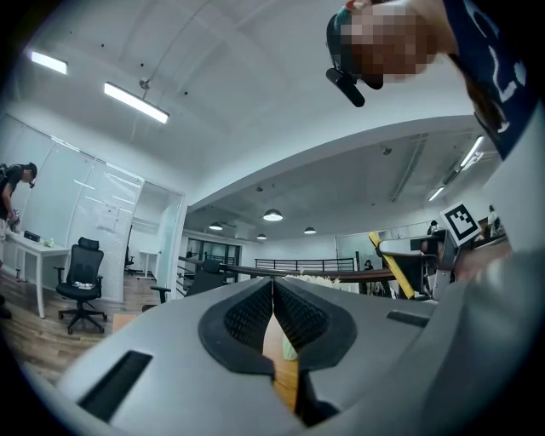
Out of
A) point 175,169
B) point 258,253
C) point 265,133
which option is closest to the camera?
point 265,133

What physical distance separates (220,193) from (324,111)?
2.044 meters

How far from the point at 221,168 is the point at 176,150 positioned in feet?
5.200

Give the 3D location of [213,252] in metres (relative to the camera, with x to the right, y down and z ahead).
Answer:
(-3.585, 2.146, 7.320)

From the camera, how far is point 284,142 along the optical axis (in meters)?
1.482

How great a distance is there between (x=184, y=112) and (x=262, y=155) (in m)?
2.199

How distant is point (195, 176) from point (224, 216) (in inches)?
144.97

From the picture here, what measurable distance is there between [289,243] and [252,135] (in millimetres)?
6568

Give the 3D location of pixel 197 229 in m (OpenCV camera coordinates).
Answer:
(-3.650, 0.589, 5.748)

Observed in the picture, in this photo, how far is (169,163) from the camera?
2.405 m

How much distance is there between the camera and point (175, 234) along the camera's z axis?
2405mm

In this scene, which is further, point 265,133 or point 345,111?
point 265,133

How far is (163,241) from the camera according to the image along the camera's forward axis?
2.708 metres

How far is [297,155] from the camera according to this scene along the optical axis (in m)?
1.323

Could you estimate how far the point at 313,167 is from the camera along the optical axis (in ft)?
11.367

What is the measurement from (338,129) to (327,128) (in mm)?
132

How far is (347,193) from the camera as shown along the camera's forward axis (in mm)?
4693

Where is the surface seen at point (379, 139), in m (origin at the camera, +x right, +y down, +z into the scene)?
(1.073, -0.785, 0.947)

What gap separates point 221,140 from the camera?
2.793 m

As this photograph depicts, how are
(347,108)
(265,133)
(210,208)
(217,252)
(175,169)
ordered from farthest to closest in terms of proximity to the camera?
(217,252), (210,208), (175,169), (265,133), (347,108)

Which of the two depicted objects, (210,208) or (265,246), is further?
(265,246)

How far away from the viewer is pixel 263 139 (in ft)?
5.892

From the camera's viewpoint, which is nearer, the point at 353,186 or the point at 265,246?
the point at 353,186
